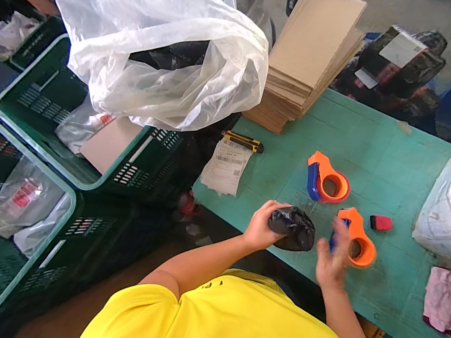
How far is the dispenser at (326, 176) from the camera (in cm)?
64.1
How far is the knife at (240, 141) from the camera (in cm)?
70.2
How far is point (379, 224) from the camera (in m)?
0.599
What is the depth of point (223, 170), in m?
0.679
